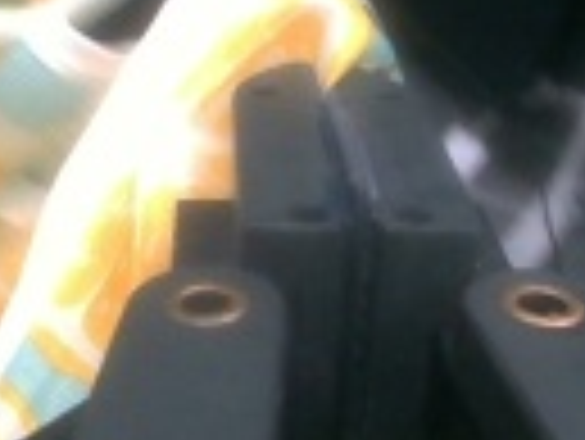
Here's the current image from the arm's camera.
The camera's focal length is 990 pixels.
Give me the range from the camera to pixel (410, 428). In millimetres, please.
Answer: 85
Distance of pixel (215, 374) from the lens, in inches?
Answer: 3
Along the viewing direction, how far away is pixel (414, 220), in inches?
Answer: 3
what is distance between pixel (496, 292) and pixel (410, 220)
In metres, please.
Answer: 0.01
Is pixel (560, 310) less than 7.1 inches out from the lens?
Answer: yes
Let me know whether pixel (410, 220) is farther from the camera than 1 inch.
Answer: yes
